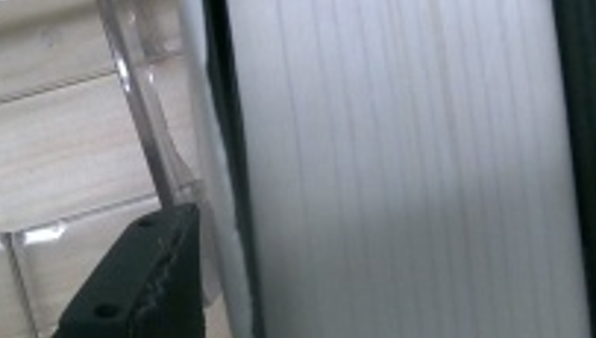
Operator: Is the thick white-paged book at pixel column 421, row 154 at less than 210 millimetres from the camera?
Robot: yes
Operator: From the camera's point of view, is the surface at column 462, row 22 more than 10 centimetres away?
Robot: no
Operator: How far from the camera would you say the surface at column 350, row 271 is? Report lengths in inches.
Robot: 3.3
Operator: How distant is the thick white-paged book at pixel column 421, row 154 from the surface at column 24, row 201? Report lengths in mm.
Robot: 220
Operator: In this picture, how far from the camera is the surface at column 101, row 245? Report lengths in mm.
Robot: 263
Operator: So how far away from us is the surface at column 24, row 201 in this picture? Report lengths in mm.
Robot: 262
